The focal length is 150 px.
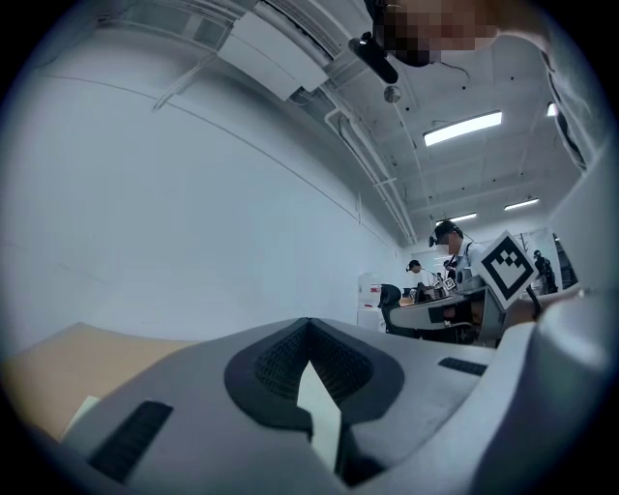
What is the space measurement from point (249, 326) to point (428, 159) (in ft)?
13.643

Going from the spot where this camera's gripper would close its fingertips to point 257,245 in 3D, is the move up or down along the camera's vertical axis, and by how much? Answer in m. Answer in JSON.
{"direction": "up", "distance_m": 0.063}

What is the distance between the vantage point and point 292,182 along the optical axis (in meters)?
1.318

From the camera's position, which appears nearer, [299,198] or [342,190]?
[299,198]

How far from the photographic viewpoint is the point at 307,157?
156.1 centimetres

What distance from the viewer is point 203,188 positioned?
2.441 ft

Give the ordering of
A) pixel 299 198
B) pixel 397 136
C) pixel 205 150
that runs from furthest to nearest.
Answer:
pixel 397 136 > pixel 299 198 > pixel 205 150

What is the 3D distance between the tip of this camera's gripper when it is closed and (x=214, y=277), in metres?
0.832

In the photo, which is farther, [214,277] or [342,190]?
[342,190]

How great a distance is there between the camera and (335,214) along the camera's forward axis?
1.774m

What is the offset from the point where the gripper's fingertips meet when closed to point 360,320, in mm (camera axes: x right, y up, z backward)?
(676, -922, -1634)

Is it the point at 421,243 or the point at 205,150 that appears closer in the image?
the point at 205,150

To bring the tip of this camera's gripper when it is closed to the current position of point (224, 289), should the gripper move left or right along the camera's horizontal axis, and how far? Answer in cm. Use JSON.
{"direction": "left", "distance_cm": 49.2}

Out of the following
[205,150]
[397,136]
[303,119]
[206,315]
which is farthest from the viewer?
[397,136]

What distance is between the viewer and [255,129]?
1087 mm

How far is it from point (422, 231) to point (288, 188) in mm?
5261

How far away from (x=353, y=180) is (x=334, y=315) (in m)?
2.274

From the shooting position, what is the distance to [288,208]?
4.036 ft

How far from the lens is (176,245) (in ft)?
1.998

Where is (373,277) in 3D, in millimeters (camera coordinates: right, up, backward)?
(860, -414, -1802)

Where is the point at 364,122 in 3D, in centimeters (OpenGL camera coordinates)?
(78.0, 173.9, -160.1)

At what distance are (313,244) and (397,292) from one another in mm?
879

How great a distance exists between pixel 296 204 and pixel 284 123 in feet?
3.461

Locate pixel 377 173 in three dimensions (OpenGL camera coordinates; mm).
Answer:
(1090, 1150, -2030)

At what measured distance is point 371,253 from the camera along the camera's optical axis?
2.440 metres

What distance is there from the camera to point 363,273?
6.835 ft

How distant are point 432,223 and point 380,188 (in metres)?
3.394
